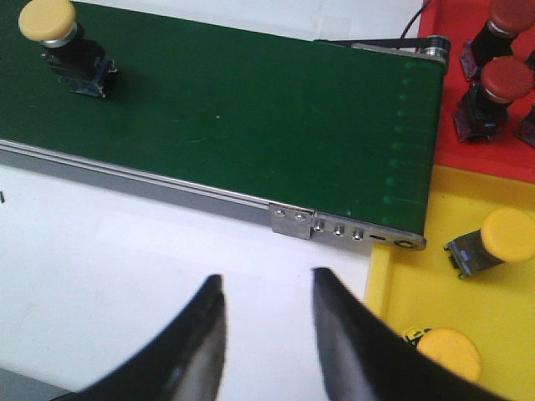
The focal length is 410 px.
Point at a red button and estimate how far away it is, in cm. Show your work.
Location: (506, 77)
Endpoints: (490, 61), (524, 95)
Span in pixels = √((524 − 490)² + (95 − 61)²) = 48 px
Physical span ≈ 3.6 cm
Distance = focal length × physical span / span in pixels = 410 × 3.6 / 48 = 30.8 cm
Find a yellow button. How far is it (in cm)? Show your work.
Location: (507, 229)
Endpoints: (507, 208), (507, 261)
Span in pixels = 261 − 208 = 53 px
Physical span ≈ 3.6 cm
Distance = focal length × physical span / span in pixels = 410 × 3.6 / 53 = 27.8 cm
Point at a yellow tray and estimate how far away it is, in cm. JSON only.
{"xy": [415, 287], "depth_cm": 33.8}
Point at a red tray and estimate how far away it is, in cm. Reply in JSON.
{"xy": [506, 156], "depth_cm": 37.5}
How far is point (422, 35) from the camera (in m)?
0.394
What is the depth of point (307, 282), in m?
0.348
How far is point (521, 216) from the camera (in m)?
0.277
